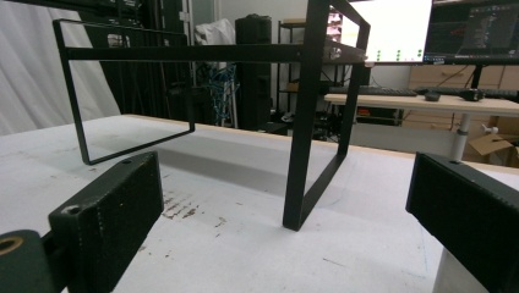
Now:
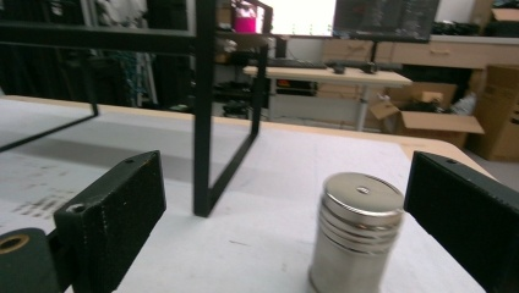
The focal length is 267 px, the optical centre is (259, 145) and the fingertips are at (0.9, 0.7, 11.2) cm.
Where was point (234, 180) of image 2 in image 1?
[323, 197]
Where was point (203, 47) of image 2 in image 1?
[311, 53]
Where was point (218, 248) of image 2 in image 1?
[310, 264]
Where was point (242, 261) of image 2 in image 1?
[339, 283]
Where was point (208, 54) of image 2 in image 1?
[316, 60]
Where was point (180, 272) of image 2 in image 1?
[272, 282]
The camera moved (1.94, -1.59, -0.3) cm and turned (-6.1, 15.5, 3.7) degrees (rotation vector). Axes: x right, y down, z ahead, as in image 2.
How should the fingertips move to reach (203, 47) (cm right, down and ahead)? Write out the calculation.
In image 1: (311, 53)
Lens distortion: small
With the camera's turn undone = (311, 53) rotated by (6.1, -15.5, -3.7) degrees = (232, 20)
Parallax in x = 232 - 203 = 29 px
Pixels from centre = 232 - 259 = -27 px
Depth = (focal length * move right - pixels from centre * move ahead) / parallax = (267 * 1.94 - (-27) * (-0.3)) / 29 = (517.98 - 8.1) / 29 = 509.88 / 29 = 17.6 cm
Right of the camera = (x - centre x) * depth / focal length = (203 - 259) * 17.6 / 267 = -3.7 cm
Down from the camera = (y - centre y) * depth / focal length = (47 - 145) * 17.6 / 267 = -6.5 cm
Offset = (right, down, depth) - fingertips = (-3.7, -6.5, 17.6) - (0.9, 0.7, 11.2) = (-4.6, -7.2, 6.4) cm
Between the fingers? no
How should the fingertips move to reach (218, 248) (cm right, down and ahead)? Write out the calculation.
In image 1: (310, 264)
Lens distortion: small
With the camera's turn undone = (310, 264) rotated by (6.1, -15.5, -3.7) degrees = (243, 228)
Parallax in x = 243 - 218 = 25 px
Pixels from centre = 243 - 259 = -16 px
Depth = (focal length * move right - pixels from centre * move ahead) / parallax = (267 * 1.94 - (-16) * (-0.3)) / 25 = (517.98 - 4.8) / 25 = 513.18 / 25 = 20.5 cm
Right of the camera = (x - centre x) * depth / focal length = (218 - 259) * 20.5 / 267 = -3.1 cm
Down from the camera = (y - centre y) * depth / focal length = (248 - 145) * 20.5 / 267 = 7.9 cm
Offset = (right, down, depth) - fingertips = (-3.1, 7.9, 20.5) - (0.9, 0.7, 11.2) = (-4.0, 7.2, 9.3) cm
Between the fingers? no
